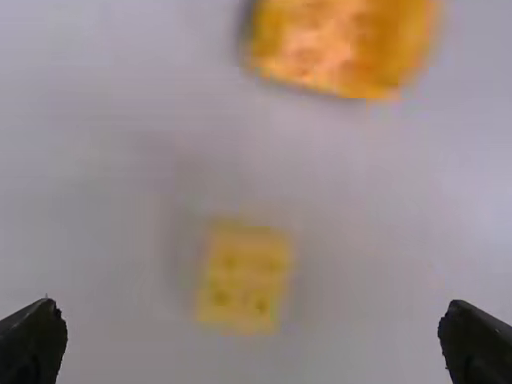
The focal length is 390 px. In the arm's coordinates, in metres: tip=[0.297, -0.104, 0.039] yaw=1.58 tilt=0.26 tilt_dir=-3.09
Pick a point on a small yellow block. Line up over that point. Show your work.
Small yellow block: at (246, 279)
Going straight down, the gripper lands at: (250, 242)
Error right in the image ≈ -0.001 m
Error up in the image ≈ -0.016 m
Image right, in the arm's axes = (cos(yaw), sin(yaw)) = (cos(1.58), sin(1.58)) = (-0.009, 1.000)
Image up, in the arm's axes = (-sin(yaw), cos(yaw)) = (-1.000, -0.009)
Move = error right · image right + error up · image up = -0.001 · (-0.009, 1.000) + (-0.016) · (-1.000, -0.009) = (0.016, -0.001) m
Target = tip + move = (0.297, -0.104) + (0.016, -0.001) = (0.313, -0.105) m
Distance to move = √(0.016² + (-0.001)²) = 0.016 m
Already lined up (within 0.02 m)? 0.016 < 0.02, so yes
